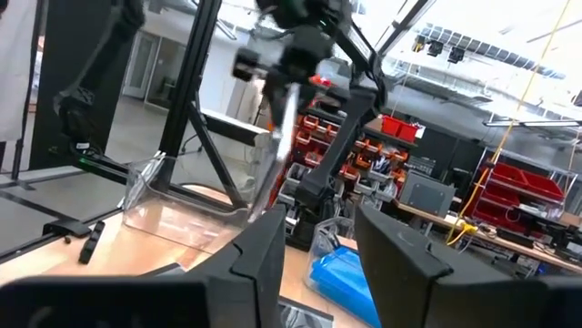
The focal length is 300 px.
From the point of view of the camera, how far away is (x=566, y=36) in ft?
11.19

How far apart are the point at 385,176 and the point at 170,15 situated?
422.9cm

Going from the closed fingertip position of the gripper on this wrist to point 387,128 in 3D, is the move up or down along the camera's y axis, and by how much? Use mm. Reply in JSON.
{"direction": "up", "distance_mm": 294}

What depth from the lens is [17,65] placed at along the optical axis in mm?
1986

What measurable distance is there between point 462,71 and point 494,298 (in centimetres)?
504.2

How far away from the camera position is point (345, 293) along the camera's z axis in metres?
0.49

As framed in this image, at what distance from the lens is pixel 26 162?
2.25 m

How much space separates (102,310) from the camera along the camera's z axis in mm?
36

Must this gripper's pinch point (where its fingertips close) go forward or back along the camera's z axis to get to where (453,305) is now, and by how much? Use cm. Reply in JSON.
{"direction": "back", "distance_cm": 5.6}

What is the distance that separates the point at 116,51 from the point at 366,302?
2.436 feet

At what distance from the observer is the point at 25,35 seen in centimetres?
199.6

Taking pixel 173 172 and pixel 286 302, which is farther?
pixel 173 172

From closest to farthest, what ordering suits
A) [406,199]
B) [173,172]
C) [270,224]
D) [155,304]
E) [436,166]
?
[155,304] → [270,224] → [173,172] → [406,199] → [436,166]

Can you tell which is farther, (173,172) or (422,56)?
(422,56)

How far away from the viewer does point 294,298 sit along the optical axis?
487 mm

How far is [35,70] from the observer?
2.14 m

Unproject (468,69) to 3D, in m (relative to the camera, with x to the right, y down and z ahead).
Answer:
(2.514, -1.395, 4.232)

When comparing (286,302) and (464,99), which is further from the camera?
(464,99)

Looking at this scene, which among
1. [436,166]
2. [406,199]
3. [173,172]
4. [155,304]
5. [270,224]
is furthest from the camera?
[436,166]

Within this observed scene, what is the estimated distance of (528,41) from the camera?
3.62 metres

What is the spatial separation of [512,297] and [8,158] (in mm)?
2932

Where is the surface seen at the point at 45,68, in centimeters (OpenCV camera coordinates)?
(-183.7, -72.2, 216.8)

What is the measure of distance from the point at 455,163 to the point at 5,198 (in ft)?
14.48

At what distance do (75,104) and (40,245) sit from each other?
1.241 feet

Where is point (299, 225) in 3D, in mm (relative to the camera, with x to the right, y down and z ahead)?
(13, 135, 682)

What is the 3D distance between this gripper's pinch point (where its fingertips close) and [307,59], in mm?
354

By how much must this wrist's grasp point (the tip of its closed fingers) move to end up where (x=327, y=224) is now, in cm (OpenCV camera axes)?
(6.0, 10.2, 51.1)
